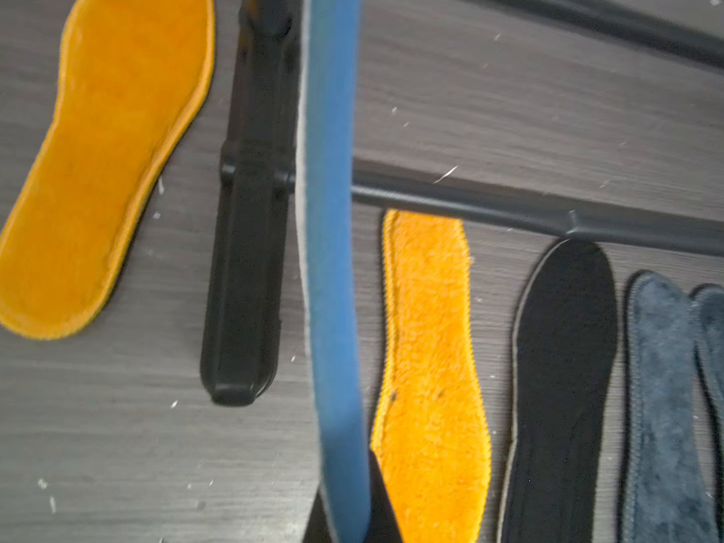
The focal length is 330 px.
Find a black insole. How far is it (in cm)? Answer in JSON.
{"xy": [566, 322], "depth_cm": 22.8}
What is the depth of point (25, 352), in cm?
17.3
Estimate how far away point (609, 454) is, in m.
0.230
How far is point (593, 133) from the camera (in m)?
0.265
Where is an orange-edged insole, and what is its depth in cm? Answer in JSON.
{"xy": [430, 432], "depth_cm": 20.3}
